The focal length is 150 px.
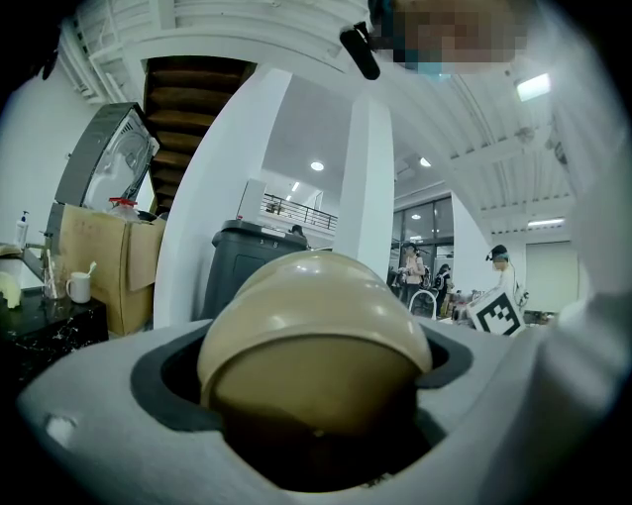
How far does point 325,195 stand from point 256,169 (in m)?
4.185

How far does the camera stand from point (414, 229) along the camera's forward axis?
5.236 meters

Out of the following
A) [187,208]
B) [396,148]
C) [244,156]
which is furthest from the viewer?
[396,148]

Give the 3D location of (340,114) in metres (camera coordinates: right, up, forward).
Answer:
(0.573, 3.267, 2.758)

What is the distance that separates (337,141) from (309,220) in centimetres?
315.8

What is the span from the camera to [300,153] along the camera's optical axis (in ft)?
13.749

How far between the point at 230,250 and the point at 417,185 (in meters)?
6.105

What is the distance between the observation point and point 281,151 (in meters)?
4.139

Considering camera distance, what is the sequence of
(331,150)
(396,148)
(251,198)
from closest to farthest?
1. (251,198)
2. (396,148)
3. (331,150)

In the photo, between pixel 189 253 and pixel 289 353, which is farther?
pixel 189 253

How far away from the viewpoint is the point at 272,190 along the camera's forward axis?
17.725ft

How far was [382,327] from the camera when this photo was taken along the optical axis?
2.32 inches

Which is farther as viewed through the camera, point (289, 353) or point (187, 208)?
point (187, 208)

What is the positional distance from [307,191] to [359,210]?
221.04 inches

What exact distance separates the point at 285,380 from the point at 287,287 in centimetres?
4.3

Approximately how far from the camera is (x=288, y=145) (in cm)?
389.1

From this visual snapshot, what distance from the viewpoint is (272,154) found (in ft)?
14.144

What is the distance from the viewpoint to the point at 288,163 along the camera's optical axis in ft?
15.303

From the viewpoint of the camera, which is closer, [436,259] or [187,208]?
[187,208]

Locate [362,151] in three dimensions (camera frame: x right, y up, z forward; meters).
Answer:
(0.266, 0.582, 0.749)

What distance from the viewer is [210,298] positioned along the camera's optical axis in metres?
0.692

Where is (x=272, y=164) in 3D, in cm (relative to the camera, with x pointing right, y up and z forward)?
(-152.9, 311.5, 475.8)

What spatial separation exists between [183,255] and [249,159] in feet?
4.656
